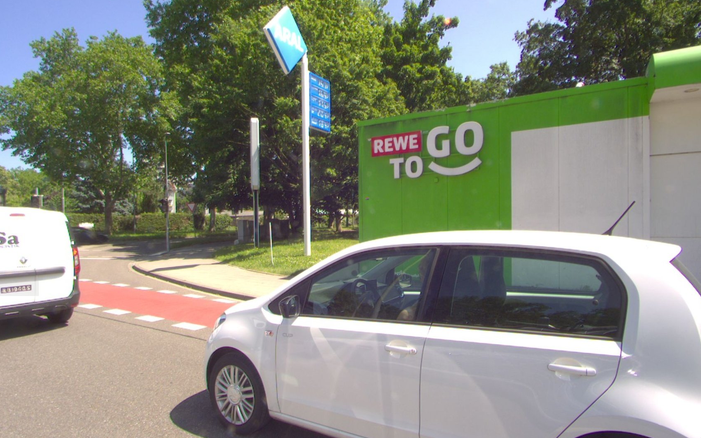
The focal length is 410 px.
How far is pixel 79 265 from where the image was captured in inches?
243

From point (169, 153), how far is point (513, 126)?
140ft

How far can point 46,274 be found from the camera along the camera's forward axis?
5747 millimetres

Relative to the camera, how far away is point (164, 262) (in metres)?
15.7

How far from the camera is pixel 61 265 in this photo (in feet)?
19.4

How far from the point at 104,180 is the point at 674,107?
42.5 m

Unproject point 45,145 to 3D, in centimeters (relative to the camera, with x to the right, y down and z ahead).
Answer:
(-3101, -718, 4044)

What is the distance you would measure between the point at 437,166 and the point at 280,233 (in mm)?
21025

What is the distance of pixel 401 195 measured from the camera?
32.1ft

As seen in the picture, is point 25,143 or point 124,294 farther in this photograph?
point 25,143

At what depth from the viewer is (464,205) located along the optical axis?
29.5ft

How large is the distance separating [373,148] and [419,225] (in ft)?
6.96

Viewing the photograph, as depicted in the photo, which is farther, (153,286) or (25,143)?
(25,143)

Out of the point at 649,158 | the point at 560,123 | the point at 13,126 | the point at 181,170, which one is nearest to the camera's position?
the point at 649,158

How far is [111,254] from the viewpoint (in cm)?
2130

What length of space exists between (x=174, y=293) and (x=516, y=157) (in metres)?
7.95

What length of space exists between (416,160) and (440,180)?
71cm

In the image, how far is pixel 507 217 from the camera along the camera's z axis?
28.0 ft

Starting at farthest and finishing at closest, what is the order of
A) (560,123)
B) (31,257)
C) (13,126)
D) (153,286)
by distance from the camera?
1. (13,126)
2. (153,286)
3. (560,123)
4. (31,257)

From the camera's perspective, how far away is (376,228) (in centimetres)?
1012

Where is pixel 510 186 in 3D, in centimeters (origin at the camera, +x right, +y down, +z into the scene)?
(331, -65, 854)

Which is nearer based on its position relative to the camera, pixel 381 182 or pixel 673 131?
pixel 673 131

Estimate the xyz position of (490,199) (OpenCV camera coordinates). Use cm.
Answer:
(295, -40, 872)
